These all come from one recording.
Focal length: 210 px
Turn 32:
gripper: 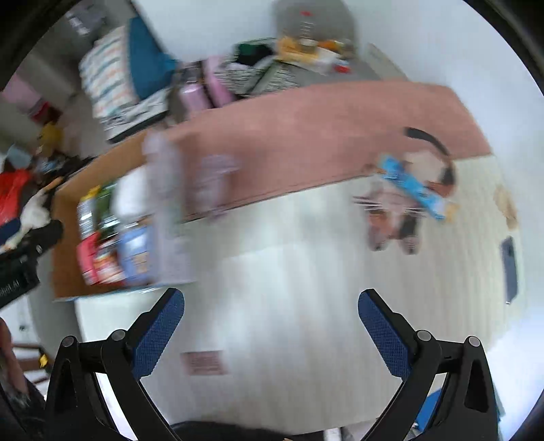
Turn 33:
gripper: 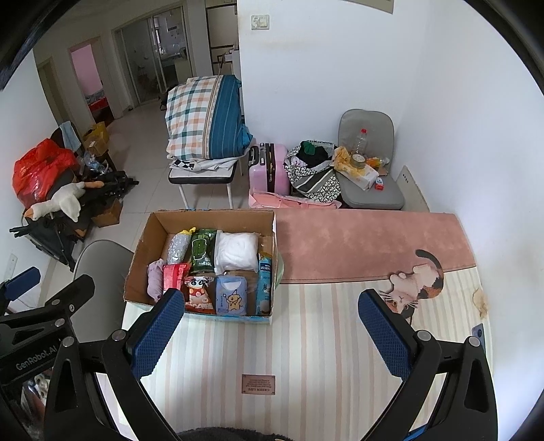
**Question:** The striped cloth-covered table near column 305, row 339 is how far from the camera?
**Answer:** about 42.7 centimeters

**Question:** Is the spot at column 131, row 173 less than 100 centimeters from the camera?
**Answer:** no

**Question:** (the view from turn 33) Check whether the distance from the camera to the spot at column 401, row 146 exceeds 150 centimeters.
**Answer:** no

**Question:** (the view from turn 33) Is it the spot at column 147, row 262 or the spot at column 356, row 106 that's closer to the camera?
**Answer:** the spot at column 147, row 262

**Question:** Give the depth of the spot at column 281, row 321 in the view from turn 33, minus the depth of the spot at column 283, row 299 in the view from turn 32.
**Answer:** 14.7 centimeters

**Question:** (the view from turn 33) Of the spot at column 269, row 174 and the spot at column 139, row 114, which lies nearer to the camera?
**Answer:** the spot at column 269, row 174

